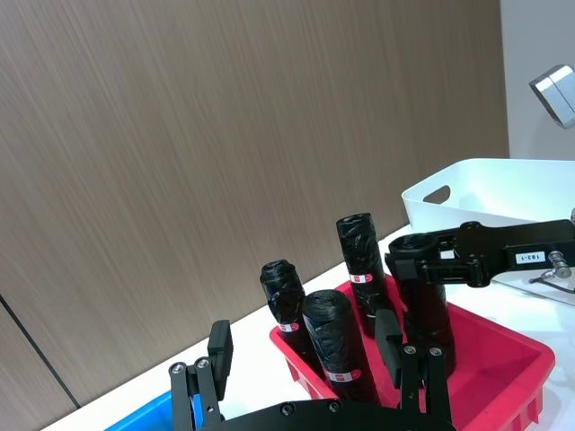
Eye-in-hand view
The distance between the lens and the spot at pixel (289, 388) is 442 millimetres.
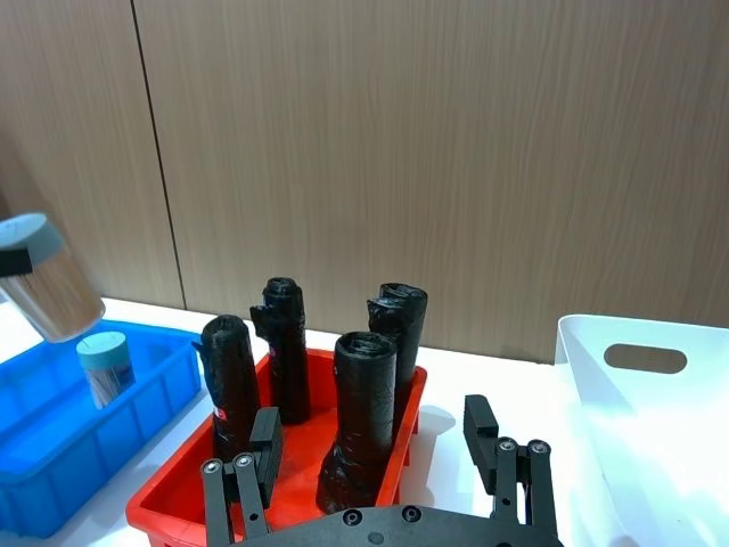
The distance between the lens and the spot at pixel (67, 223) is 771 millimetres.
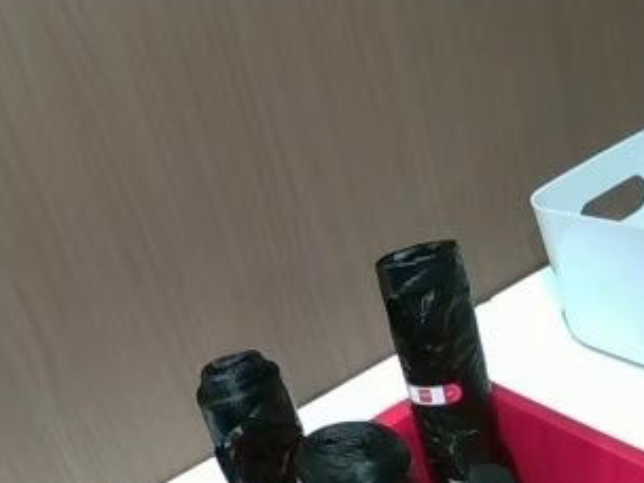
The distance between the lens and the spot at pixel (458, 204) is 695 millimetres.
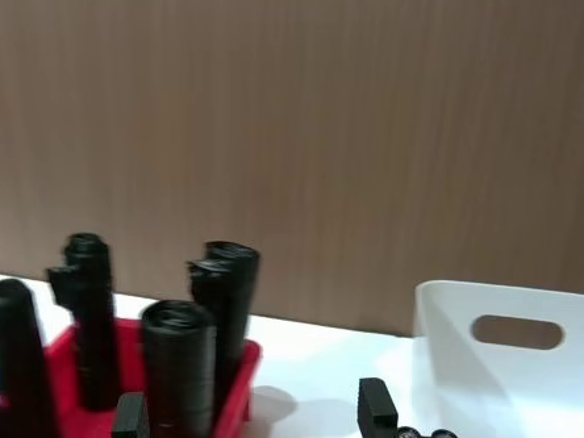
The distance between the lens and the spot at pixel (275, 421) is 456 millimetres.
